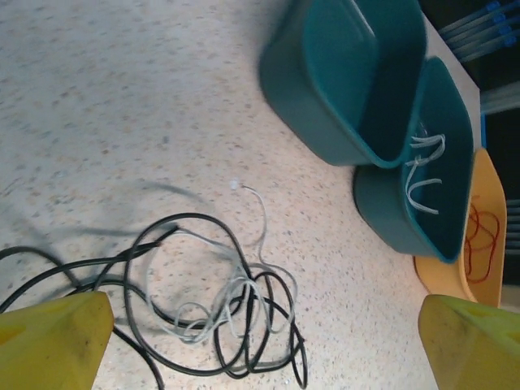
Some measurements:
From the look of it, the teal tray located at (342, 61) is 36.8 cm from the camera.
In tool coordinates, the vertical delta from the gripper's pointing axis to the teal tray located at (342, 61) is 4.4 cm up.
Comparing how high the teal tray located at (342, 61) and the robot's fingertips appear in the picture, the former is higher.
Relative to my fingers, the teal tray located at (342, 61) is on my right.
